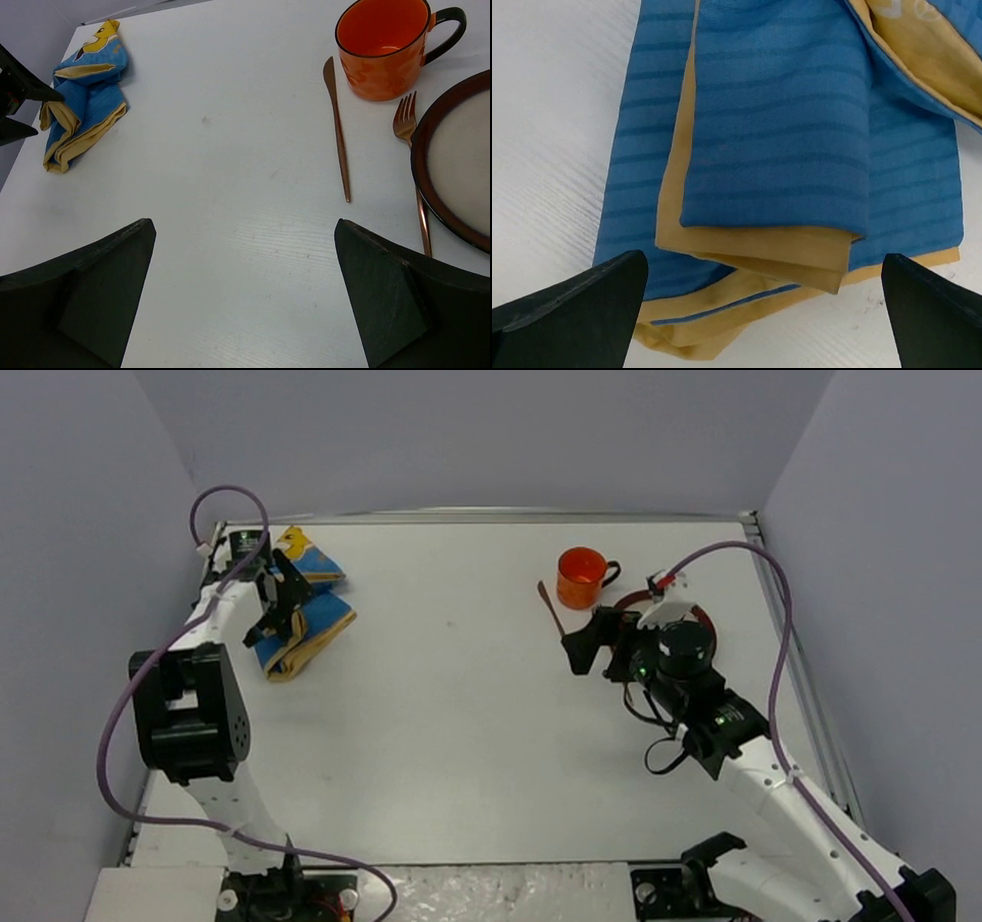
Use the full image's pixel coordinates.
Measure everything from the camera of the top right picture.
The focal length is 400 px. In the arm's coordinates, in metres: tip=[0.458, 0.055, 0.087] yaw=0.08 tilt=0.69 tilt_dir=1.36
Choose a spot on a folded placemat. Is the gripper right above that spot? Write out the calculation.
Folded placemat: pixel (783, 137)
Where the gripper would land: (764, 260)
Offset right in the image ~ 0.009 m
Offset up in the image ~ 0.045 m
Image right, in the arm's axes = (cos(yaw), sin(yaw)) = (cos(0.08), sin(0.08)) = (0.997, 0.080)
Image up, in the arm's axes = (-sin(yaw), cos(yaw)) = (-0.080, 0.997)
Move = offset right * image right + offset up * image up = 0.009 * (0.997, 0.080) + 0.045 * (-0.080, 0.997) = (0.005, 0.046) m
Goal = tip + move = (0.458, 0.055) + (0.005, 0.046) = (0.463, 0.101) m
Length of the move = sqrt(0.005**2 + 0.046**2) = 0.046 m
Lined up (within 0.02 m)? 0.046 >= 0.02, so no
